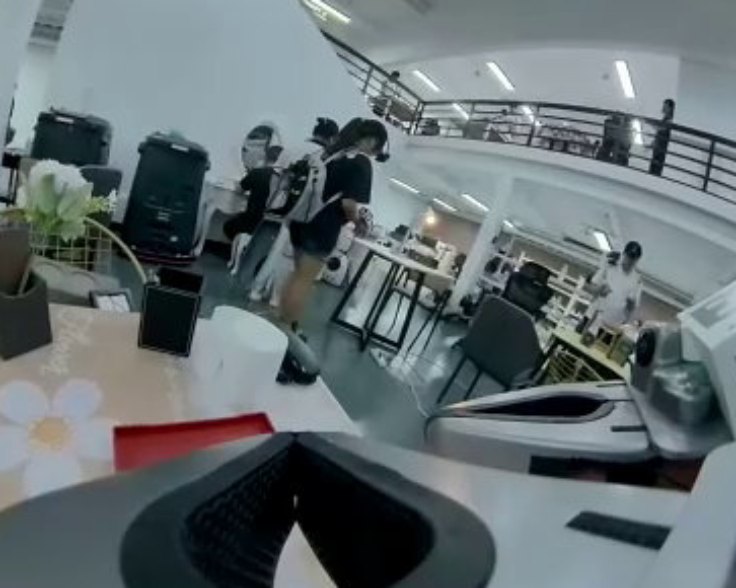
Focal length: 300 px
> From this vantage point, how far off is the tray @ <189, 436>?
30 cm
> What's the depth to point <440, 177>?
529 cm
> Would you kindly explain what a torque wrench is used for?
A torque wrench is used to tighten bolts or nuts to a specific torque.
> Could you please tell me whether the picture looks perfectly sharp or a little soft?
A little soft and grainy
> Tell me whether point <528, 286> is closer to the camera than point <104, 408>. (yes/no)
no
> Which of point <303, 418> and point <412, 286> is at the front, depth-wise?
point <303, 418>
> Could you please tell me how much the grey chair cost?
I can't tell from the photo
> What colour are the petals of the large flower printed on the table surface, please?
White
